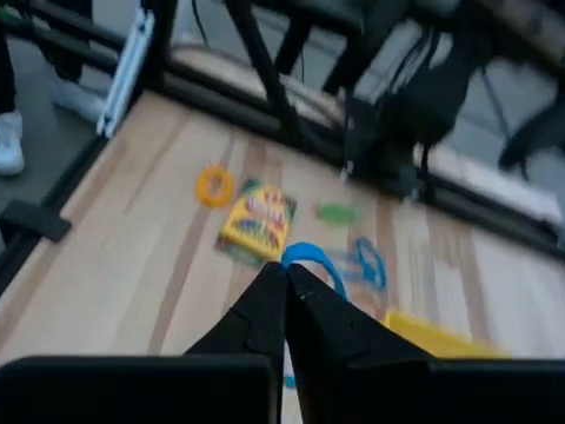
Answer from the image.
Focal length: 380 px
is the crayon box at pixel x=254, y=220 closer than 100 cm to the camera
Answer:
Yes.
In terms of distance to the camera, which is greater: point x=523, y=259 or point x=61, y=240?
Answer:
Point x=523, y=259 is further away.
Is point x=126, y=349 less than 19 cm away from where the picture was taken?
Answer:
No.
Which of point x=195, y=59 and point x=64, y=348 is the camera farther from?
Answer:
Point x=195, y=59 is farther.
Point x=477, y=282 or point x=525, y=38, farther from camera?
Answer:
It would be point x=477, y=282.
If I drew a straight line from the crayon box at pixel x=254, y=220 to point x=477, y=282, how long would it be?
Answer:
My estimate is 33.3 cm.
